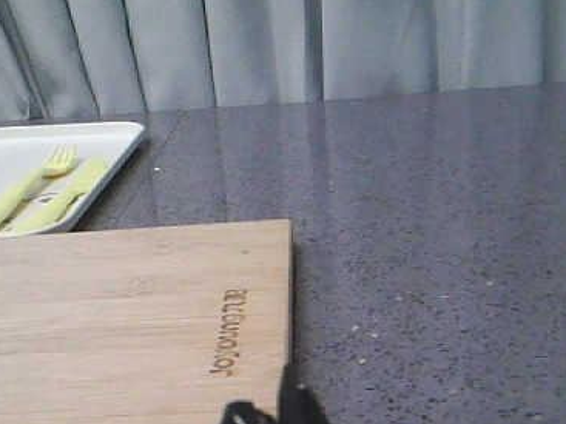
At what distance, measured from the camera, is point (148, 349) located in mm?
294

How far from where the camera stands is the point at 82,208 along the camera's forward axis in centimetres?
47.6

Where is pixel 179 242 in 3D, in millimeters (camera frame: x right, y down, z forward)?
(-54, 16, 393)

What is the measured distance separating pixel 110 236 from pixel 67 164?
0.195m

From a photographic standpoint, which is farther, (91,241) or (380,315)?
(91,241)

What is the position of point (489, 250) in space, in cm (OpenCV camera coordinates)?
(10.8, 2.0, 40.2)

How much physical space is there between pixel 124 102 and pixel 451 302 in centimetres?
51.4

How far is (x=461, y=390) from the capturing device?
11.12 inches

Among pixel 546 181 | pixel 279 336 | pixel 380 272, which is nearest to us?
pixel 279 336

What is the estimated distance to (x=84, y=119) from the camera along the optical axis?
76.8cm

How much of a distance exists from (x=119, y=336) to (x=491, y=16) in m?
0.551

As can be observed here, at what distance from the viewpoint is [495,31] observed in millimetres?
737

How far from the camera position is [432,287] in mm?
365

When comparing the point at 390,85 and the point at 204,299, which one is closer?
the point at 204,299

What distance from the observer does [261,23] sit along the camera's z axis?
2.481 ft

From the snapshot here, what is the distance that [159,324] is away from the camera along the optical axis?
31.2cm

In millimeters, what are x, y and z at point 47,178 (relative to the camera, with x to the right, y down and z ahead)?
(-176, -25, 565)

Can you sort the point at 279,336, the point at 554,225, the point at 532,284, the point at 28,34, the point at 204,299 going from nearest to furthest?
the point at 279,336
the point at 204,299
the point at 532,284
the point at 554,225
the point at 28,34

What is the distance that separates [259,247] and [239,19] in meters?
0.419

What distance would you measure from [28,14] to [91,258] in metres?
0.442

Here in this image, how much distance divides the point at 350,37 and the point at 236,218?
33.2cm

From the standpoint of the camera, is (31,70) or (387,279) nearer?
(387,279)

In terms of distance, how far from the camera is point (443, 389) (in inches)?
11.19
